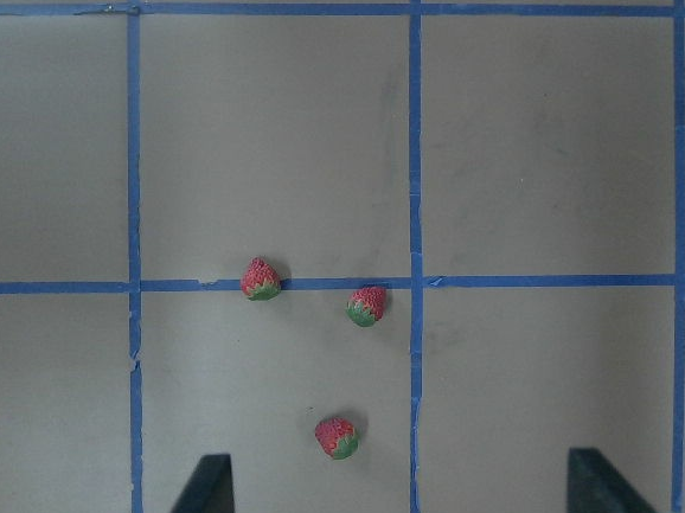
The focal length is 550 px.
Taking depth into account, the surface at (13, 486) and the surface at (136, 258) are 8.9 inches apart.
The surface at (493, 66) lies at a distance from the surface at (384, 252) of about 7.4 inches.
The picture puts the surface at (384, 252) at a depth of 18.9 inches.
The camera is separated from the surface at (189, 102) by 18.7 inches.
As the crow flies, the surface at (59, 149) to the surface at (189, 102) is 4.6 inches.
Relative to the camera, the surface at (59, 149) sits at a depth of 18.7 inches.
